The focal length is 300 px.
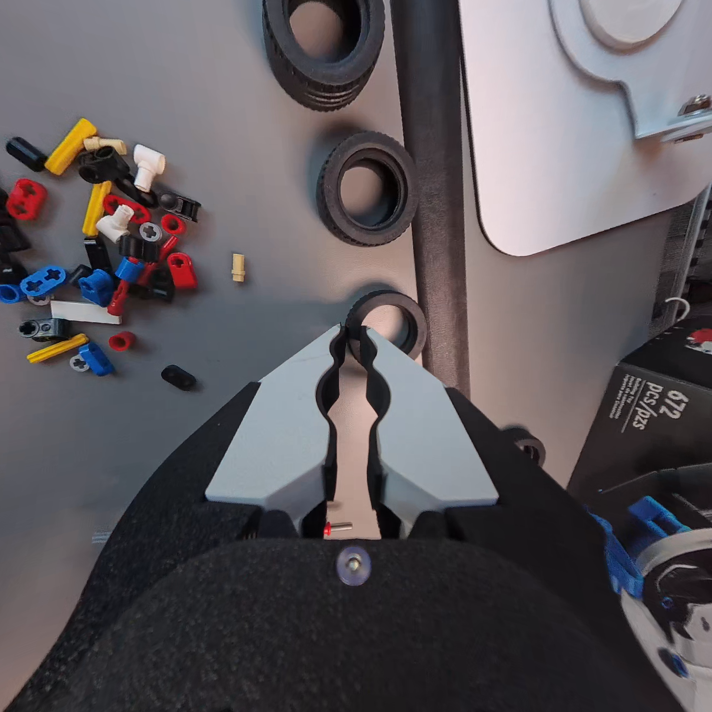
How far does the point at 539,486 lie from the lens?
0.217 feet

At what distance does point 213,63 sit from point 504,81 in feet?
0.421

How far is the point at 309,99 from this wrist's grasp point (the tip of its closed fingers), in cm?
9.6

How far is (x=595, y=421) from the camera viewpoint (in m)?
0.231

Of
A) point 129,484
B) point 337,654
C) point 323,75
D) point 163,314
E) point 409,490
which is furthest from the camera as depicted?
point 129,484

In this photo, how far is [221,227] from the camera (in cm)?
13.4

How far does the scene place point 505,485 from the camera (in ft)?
0.217

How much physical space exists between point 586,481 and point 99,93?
1.182 ft

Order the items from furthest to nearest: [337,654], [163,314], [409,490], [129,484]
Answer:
[129,484] → [163,314] → [409,490] → [337,654]

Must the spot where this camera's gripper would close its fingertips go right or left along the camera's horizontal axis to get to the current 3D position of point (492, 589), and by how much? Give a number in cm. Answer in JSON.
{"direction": "right", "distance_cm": 2.1}

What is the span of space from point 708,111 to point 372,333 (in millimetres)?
188

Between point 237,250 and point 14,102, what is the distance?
8.5 centimetres

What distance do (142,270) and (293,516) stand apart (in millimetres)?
118

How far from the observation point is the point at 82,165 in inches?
4.26

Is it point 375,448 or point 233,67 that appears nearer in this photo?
point 375,448

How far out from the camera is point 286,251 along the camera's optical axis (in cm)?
14.3

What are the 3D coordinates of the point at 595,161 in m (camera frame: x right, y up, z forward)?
(0.130, 0.106, 0.163)

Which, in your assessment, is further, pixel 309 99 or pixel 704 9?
pixel 704 9

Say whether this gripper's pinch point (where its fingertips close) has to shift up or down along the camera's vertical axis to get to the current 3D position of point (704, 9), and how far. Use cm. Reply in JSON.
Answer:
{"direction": "up", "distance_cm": 15.8}

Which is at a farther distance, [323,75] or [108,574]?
[323,75]

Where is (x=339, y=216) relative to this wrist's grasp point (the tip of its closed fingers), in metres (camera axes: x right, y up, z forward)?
(-0.007, 0.043, -0.029)

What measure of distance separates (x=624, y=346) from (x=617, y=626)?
0.773ft

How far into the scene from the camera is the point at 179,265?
13.1cm

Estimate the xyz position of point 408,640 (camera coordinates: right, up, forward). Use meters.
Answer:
(0.007, -0.040, 0.042)

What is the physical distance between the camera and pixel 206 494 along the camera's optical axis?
0.064 metres

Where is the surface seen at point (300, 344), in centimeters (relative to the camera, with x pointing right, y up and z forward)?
(-3.0, 0.6, 15.9)

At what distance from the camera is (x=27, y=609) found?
16.6cm
